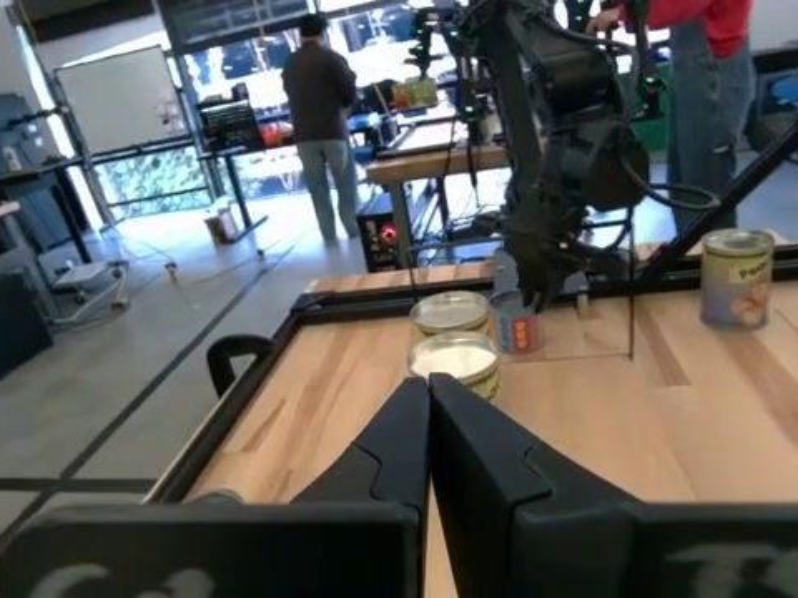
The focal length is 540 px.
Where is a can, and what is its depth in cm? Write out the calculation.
Position in the image: (737, 249)
Edge pixels: (731, 327), (740, 229)
Size in pixels = √((740 − 731)² + (327 − 229)²) = 98 px
Real size ≈ 11.0 cm
Distance = focal length × real size ÷ size in pixels = 540 × 11.0 ÷ 98 = 60.6 cm
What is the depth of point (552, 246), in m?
0.556
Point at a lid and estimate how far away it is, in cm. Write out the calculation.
Position in the image: (453, 309)
Edge pixels: (413, 310), (486, 310)
Size in pixels = 486 − 413 = 73 px
Real size ≈ 6.3 cm
Distance = focal length × real size ÷ size in pixels = 540 × 6.3 ÷ 73 = 46.6 cm
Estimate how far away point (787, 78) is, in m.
3.609
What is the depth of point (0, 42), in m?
4.423
